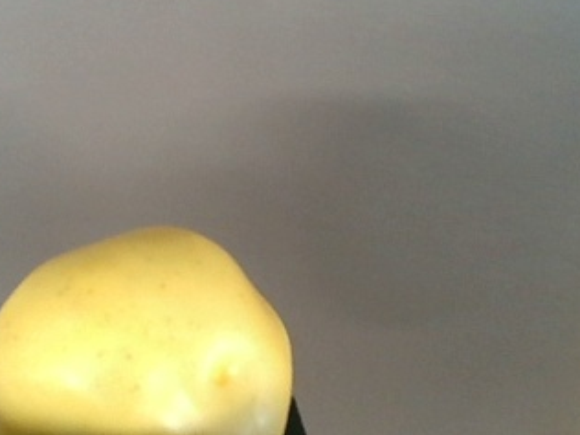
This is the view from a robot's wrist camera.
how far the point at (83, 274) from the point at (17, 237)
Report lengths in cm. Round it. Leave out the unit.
15
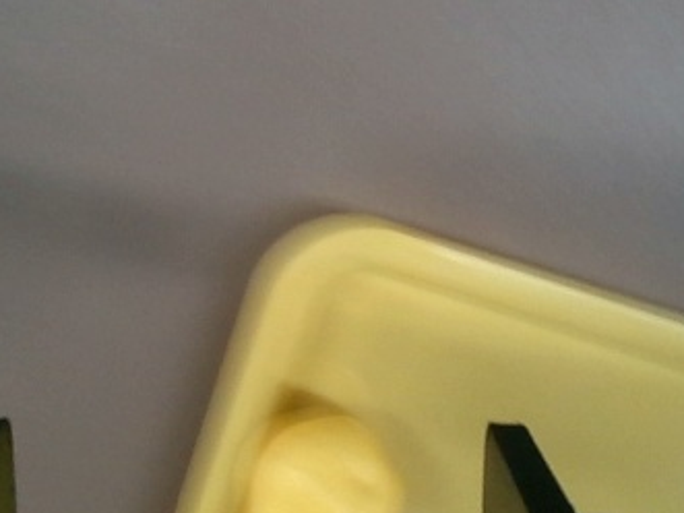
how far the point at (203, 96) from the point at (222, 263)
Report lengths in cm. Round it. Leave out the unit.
6
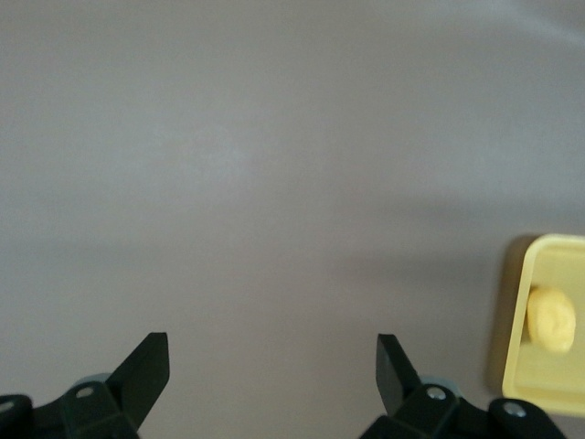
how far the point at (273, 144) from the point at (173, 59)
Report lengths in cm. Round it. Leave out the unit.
19
